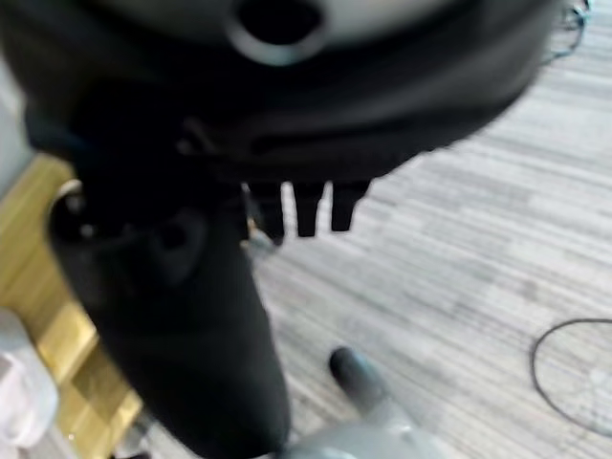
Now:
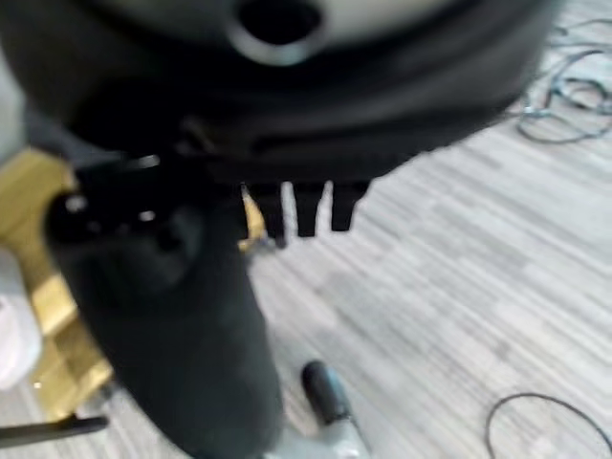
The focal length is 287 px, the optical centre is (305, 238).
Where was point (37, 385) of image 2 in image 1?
[71, 437]
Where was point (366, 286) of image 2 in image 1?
[373, 261]
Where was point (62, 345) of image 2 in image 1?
[87, 388]
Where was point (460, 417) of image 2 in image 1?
[502, 369]
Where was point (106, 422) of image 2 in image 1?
[148, 457]
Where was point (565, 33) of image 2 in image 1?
out of view
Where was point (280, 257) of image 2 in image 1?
[281, 254]
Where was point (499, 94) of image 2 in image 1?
on the gripper
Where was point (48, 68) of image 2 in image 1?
on the gripper
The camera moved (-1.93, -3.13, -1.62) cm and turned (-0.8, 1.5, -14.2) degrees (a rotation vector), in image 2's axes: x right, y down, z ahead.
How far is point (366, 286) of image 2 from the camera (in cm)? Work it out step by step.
In image 1: (373, 261)
Lens distortion: small
Without the rotation = (373, 261) rotated by (0.8, -1.5, 14.2) degrees = (358, 272)
Disparity in y = 272 - 286 = -14 px
Pixels from centre = 272 - 238 = 34 px
Depth = (focal length * move down - pixels from centre * move ahead) / disparity = (287 * (-3.13) - 34 * (-1.62)) / (-14) = (-898.31 - (-55.08)) / (-14) = -843.23 / (-14) = 60.2 cm
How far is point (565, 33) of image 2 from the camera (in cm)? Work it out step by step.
In image 1: out of view, so can't triangulate
Depth ≈ 77.6 cm
